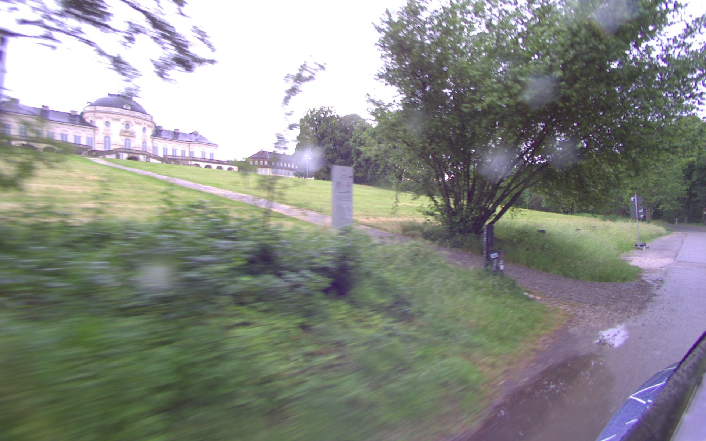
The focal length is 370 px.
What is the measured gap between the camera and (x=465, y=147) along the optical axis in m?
10.00

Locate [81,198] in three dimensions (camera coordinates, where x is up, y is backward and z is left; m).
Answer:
(0.50, -10.82, 7.90)

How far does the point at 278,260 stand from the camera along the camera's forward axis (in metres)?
5.05

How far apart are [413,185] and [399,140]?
1.98 m

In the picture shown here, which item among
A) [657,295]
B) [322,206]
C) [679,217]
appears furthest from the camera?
[679,217]

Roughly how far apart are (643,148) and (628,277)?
9.88 ft

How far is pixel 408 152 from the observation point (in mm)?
10907

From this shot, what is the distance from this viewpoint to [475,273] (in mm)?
6716

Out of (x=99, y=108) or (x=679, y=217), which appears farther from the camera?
(x=679, y=217)

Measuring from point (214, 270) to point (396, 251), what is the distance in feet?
11.6

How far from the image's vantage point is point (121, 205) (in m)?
10.4

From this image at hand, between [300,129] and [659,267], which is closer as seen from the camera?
[300,129]

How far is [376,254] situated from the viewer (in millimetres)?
6222

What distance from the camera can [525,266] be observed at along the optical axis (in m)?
8.89

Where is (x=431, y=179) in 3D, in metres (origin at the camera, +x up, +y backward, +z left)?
(1.19, -12.31, -2.79)

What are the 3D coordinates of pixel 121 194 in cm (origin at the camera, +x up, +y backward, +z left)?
(76, -1302, 809)

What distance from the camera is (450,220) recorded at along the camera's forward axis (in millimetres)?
11244

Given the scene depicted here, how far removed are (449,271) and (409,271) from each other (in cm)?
95

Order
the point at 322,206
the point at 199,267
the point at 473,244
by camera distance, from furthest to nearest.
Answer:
the point at 473,244, the point at 322,206, the point at 199,267

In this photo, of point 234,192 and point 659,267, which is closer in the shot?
point 659,267

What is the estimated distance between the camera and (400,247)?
7.44 meters

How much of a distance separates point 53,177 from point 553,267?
63.5ft

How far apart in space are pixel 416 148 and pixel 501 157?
7.50ft
